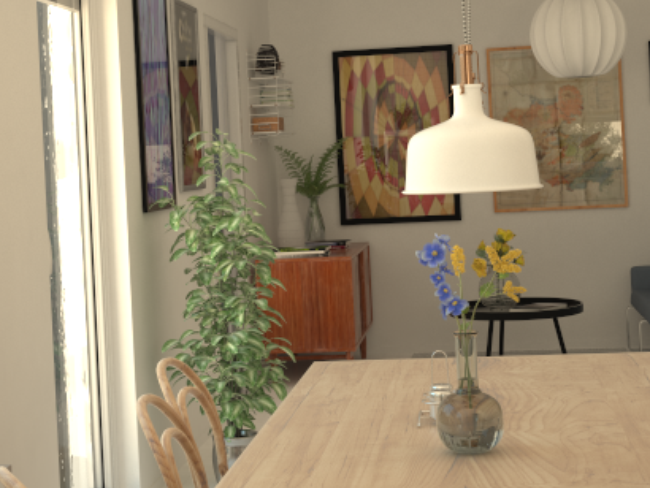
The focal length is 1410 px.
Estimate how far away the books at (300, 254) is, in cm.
804.7
